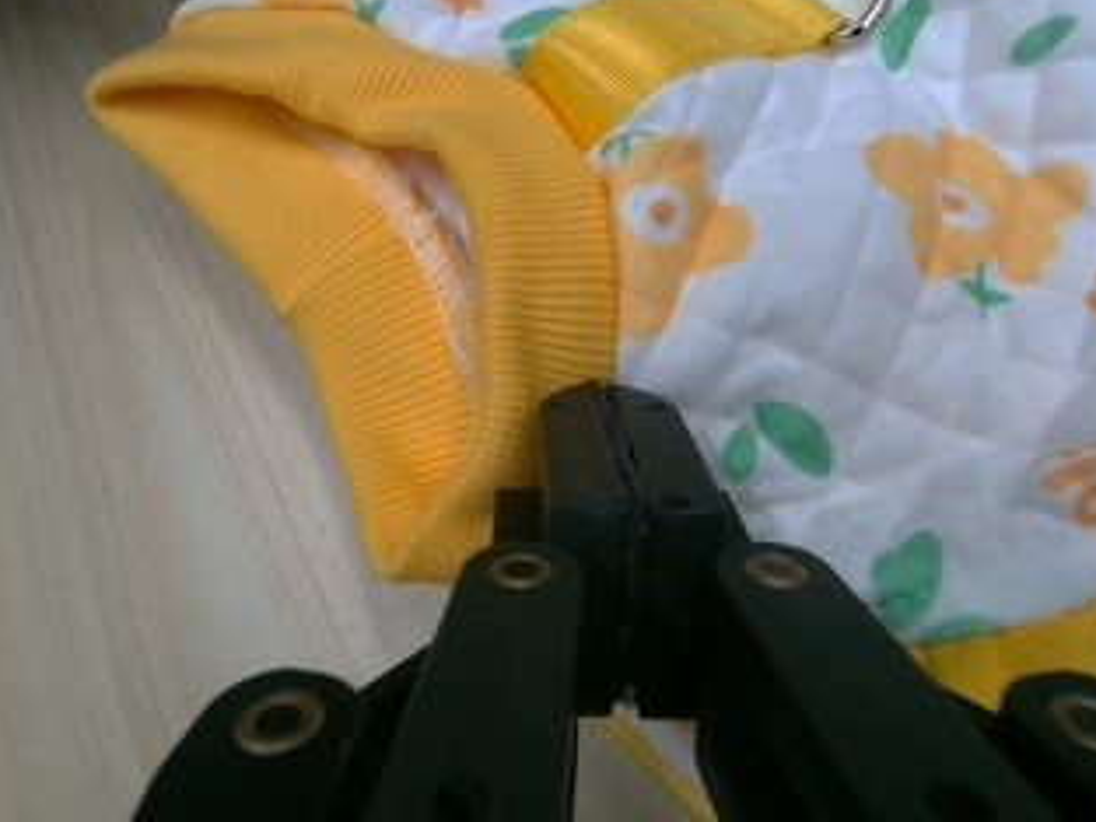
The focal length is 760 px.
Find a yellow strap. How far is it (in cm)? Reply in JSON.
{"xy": [653, 43], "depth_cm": 9.4}
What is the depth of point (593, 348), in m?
0.092
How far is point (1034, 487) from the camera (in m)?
0.090
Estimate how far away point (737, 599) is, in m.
0.065
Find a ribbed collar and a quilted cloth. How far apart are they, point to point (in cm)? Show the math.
Ribbed collar: pixel (495, 208), depth ≈ 8.9 cm
Quilted cloth: pixel (929, 281), depth ≈ 9.2 cm
Difference in the image plane ≈ 5.3 cm
Depth difference = 9.2 - 8.9 = 0.3 cm
Distance = √(difference in the image plane² + depth difference²) = √(5.3² + 0.3²) = 5.3 cm
